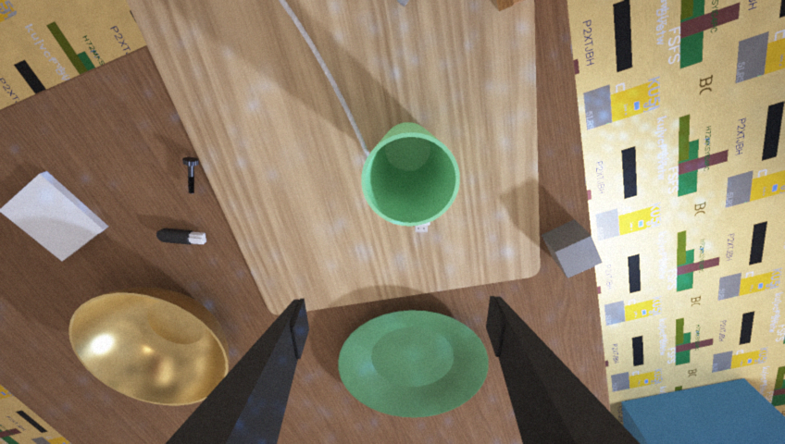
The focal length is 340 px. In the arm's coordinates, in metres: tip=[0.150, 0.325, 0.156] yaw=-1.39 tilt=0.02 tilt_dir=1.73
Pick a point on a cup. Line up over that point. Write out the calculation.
Cup: pixel (410, 177)
Spot straight below the gripper: (399, 158)
Gap right in the picture ≈ 0.010 m
Gap up in the picture ≈ -0.015 m
Picture right, in the arm's axes = (cos(yaw), sin(yaw)) = (cos(-1.39), sin(-1.39)) = (0.180, -0.984)
Picture up, in the arm's axes = (-sin(yaw), cos(yaw)) = (0.984, 0.180)
Move = gap right · picture right + gap up · picture up = 0.010 · (0.180, -0.984) + (-0.015) · (0.984, 0.180) = (-0.013, -0.013) m
Target = tip + move = (0.150, 0.325) + (-0.013, -0.013) = (0.137, 0.312) m
Distance to move = √((-0.013)² + (-0.013)²) = 0.018 m
Lined up before the move (within 0.02 m)? 0.018 < 0.02, so yes
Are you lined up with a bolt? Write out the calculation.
Bolt: pixel (191, 171)
Spot straight below the gripper: (399, 158)
Gap right in the picture ≈ -0.215 m
Gap up in the picture ≈ -0.009 m
Picture right, in the arm's axes = (cos(yaw), sin(yaw)) = (cos(-1.39), sin(-1.39)) = (0.180, -0.984)
Picture up, in the arm's axes = (-sin(yaw), cos(yaw)) = (0.984, 0.180)
Move = gap right · picture right + gap up · picture up = -0.215 · (0.180, -0.984) + (-0.009) · (0.984, 0.180) = (-0.048, 0.210) m
Target = tip + move = (0.150, 0.325) + (-0.048, 0.210) = (0.102, 0.535) m
Distance to move = √((-0.048)² + 0.210²) = 0.215 m
Lined up (within 0.02 m)? 0.215 ≥ 0.02, so no
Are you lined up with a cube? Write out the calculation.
Cube: pixel (572, 248)
Spot straight below the gripper: (399, 158)
Gap right in the picture ≈ 0.178 m
Gap up in the picture ≈ -0.088 m
Picture right, in the arm's axes = (cos(yaw), sin(yaw)) = (cos(-1.39), sin(-1.39)) = (0.180, -0.984)
Picture up, in the arm's axes = (-sin(yaw), cos(yaw)) = (0.984, 0.180)
Move = gap right · picture right + gap up · picture up = 0.178 · (0.180, -0.984) + (-0.088) · (0.984, 0.180) = (-0.055, -0.191) m
Target = tip + move = (0.150, 0.325) + (-0.055, -0.191) = (0.095, 0.134) m
Distance to move = √((-0.055)² + (-0.191)²) = 0.199 m
Lined up (within 0.02 m)? 0.199 ≥ 0.02, so no
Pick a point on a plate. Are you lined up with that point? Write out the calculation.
Plate: pixel (413, 363)
Spot straight below the gripper: (399, 158)
Gap right in the picture ≈ 0.016 m
Gap up in the picture ≈ -0.296 m
Picture right, in the arm's axes = (cos(yaw), sin(yaw)) = (cos(-1.39), sin(-1.39)) = (0.180, -0.984)
Picture up, in the arm's axes = (-sin(yaw), cos(yaw)) = (0.984, 0.180)
Move = gap right · picture right + gap up · picture up = 0.016 · (0.180, -0.984) + (-0.296) · (0.984, 0.180) = (-0.288, -0.069) m
Target = tip + move = (0.150, 0.325) + (-0.288, -0.069) = (-0.138, 0.256) m
Distance to move = √((-0.288)² + (-0.069)²) = 0.296 m
Lined up (within 0.02 m)? 0.296 ≥ 0.02, so no
